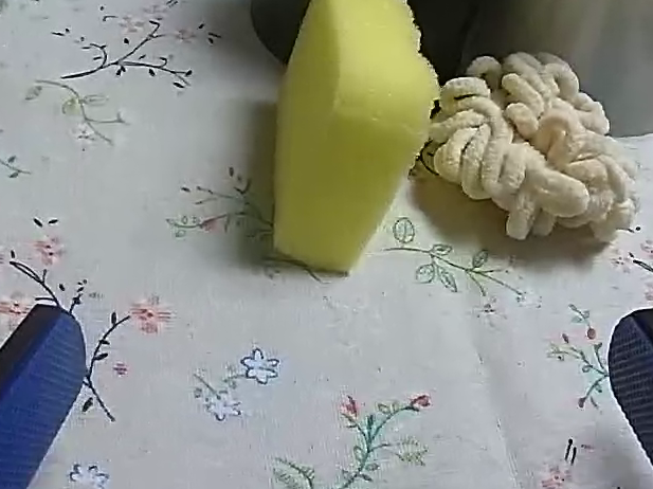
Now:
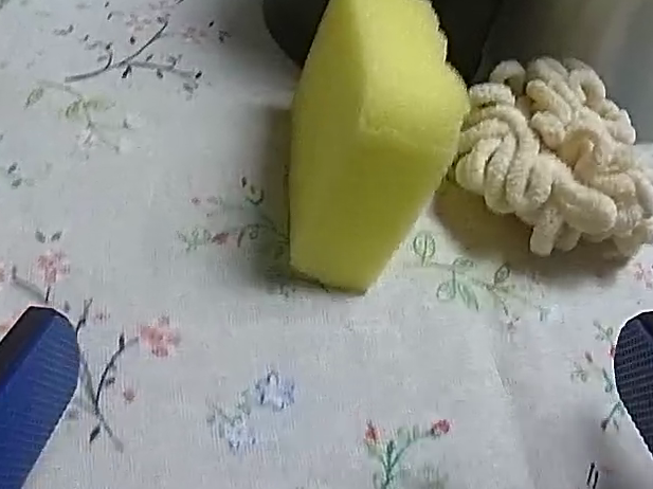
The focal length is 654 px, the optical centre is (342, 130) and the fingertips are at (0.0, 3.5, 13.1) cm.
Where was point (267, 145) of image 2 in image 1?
[254, 138]
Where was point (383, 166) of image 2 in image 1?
[360, 153]
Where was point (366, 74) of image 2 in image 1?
[343, 66]
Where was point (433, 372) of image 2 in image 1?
[412, 349]
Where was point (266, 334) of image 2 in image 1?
[251, 312]
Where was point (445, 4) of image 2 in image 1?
[421, 3]
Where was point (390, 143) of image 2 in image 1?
[364, 128]
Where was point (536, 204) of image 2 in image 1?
[510, 190]
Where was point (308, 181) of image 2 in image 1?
[291, 170]
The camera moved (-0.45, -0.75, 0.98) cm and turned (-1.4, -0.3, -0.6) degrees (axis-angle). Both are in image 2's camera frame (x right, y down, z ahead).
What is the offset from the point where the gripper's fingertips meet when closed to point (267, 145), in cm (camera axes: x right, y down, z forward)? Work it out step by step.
Match in image 1: (254, 138)
Lens distortion: small
With the camera's turn undone = (254, 138) rotated by (1.4, 0.3, 0.6) degrees = (257, 121)
Disparity in y = 121 - 145 = -24 px
Pixels from centre = 121 - 130 = -9 px
Depth = (focal length * move down - pixels from centre * move ahead) / disparity = (654 * (-0.75) - (-9) * 0.98) / (-24) = (-490.5 - (-8.82)) / (-24) = -481.68 / (-24) = 20.1 cm
Right of the camera = (x - centre x) * depth / focal length = (267 - 342) * 20.1 / 654 = -2.3 cm
Down from the camera = (y - centre y) * depth / focal length = (145 - 130) * 20.1 / 654 = 0.5 cm
Offset = (right, down, depth) - fingertips = (-2.3, 0.5, 20.1) - (0.0, 3.5, 13.1) = (-2.3, -3.0, 7.0) cm
Between the fingers? no
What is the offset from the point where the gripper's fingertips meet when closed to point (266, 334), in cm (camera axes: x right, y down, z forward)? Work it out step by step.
Match in image 1: (251, 312)
Lens distortion: small
With the camera's turn undone = (251, 312) rotated by (1.4, 0.3, 0.6) degrees = (253, 294)
Disparity in y = 294 - 334 = -40 px
Pixels from centre = 294 - 130 = 164 px
Depth = (focal length * move down - pixels from centre * move ahead) / disparity = (654 * (-0.75) - 164 * 0.98) / (-40) = (-490.5 - 160.72) / (-40) = -651.22 / (-40) = 16.3 cm
Right of the camera ~ -2.0 cm
Down from the camera ~ 5.3 cm
Offset = (right, down, depth) - fingertips = (-2.0, 5.3, 16.3) - (0.0, 3.5, 13.1) = (-2.0, 1.8, 3.2) cm
Between the fingers? no
